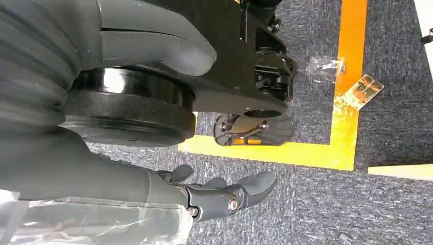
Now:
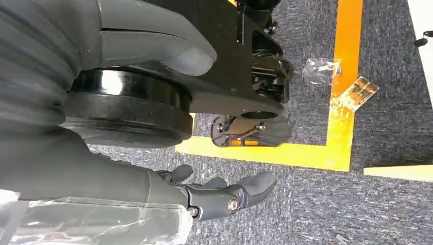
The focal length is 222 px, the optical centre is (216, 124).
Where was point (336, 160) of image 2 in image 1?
[340, 159]
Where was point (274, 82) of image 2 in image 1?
[278, 81]
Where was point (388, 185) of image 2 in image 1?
[393, 184]
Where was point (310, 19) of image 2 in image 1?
[313, 16]
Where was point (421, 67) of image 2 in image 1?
[427, 65]
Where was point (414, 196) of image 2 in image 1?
[420, 195]
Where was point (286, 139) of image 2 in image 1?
[290, 138]
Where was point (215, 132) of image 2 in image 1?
[218, 131]
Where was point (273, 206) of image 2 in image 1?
[276, 205]
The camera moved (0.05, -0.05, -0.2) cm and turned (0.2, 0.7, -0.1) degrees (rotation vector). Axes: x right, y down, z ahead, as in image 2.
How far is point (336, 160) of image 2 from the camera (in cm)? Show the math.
Match in image 1: (340, 159)
Lens distortion: small
Corrected for the turn = (340, 159) rotated by (-0.2, -0.7, 0.1) degrees = (336, 160)
Disparity in x = 336 - 336 = 0 px, too small to triangulate
Estimated depth: about 56.8 cm
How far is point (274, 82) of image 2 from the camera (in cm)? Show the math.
Match in image 1: (278, 81)
Lens distortion: small
Corrected for the turn = (278, 81) rotated by (-0.2, -0.7, 0.1) degrees = (275, 82)
Disparity in x = 275 - 274 = 1 px, too small to triangulate
Estimated depth: about 25.7 cm
